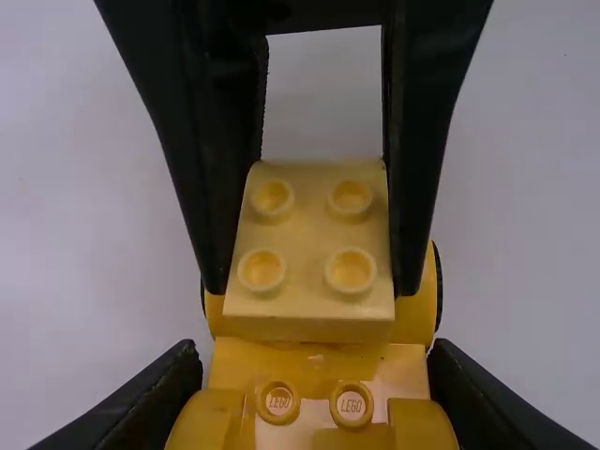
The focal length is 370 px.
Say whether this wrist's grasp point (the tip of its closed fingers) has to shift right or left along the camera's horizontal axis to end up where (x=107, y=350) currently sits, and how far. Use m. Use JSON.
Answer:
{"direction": "left", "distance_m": 0.063}

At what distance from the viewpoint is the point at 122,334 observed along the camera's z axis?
4.53 inches

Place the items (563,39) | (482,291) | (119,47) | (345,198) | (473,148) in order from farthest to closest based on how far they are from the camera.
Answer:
1. (563,39)
2. (473,148)
3. (482,291)
4. (345,198)
5. (119,47)

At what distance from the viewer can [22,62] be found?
0.688 feet

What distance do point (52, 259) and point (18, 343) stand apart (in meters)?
0.031

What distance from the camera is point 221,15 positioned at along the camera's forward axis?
76 millimetres

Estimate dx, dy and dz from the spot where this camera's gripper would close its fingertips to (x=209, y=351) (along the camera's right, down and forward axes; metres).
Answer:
(-0.030, 0.003, 0.015)

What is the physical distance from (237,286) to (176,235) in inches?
2.73

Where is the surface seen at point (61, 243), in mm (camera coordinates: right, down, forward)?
(-93, 6, 136)

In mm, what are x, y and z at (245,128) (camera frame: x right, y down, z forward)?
(-16, -25, 90)

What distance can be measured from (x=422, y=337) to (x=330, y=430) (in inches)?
1.15

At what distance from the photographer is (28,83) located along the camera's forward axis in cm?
19.7

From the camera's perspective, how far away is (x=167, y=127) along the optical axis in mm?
66

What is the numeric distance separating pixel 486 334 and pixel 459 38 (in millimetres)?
84

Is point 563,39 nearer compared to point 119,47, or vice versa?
point 119,47

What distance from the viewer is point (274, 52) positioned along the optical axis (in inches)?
7.66

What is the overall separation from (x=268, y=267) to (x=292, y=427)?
0.113 ft

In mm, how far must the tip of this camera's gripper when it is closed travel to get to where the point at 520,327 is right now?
63

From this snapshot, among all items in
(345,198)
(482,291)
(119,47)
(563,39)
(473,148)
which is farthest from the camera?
(563,39)

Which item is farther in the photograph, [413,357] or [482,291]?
[482,291]

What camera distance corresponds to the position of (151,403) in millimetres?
70

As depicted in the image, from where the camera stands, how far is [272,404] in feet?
0.259

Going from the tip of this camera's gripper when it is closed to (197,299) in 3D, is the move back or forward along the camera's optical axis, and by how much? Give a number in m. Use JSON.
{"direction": "forward", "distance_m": 0.025}

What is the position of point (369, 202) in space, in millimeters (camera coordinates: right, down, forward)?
(13, -6, 80)

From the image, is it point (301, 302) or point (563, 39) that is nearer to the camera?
point (301, 302)

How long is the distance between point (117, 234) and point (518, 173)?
15.3 cm

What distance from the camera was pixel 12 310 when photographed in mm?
123
